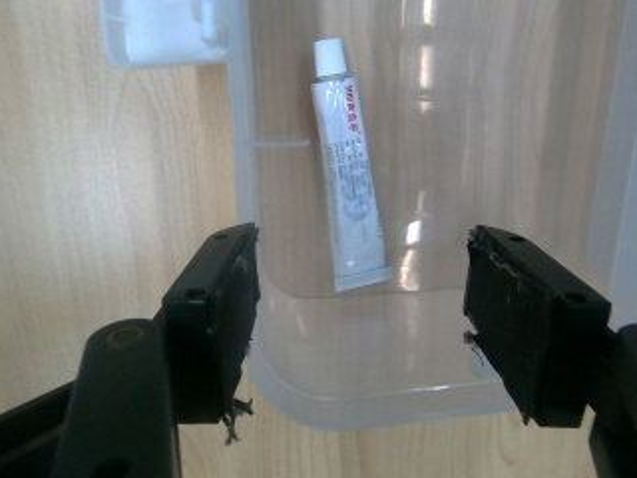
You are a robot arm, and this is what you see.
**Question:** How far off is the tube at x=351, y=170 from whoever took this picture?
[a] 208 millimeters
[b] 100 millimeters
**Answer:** a

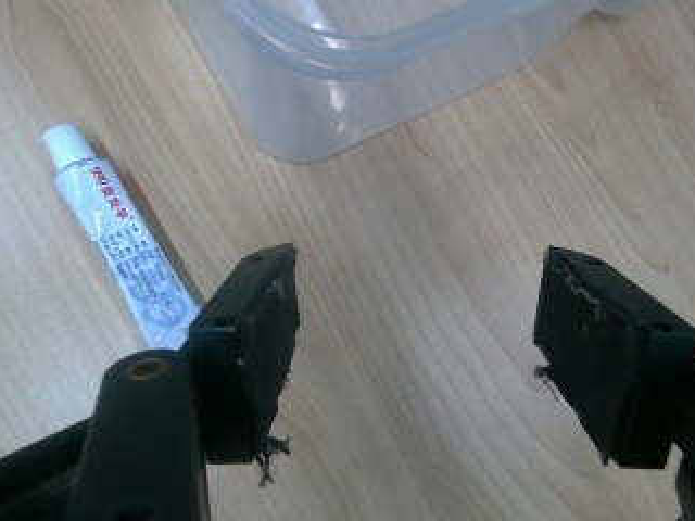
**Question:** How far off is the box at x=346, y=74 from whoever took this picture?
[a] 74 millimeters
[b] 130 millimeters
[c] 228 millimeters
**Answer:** b

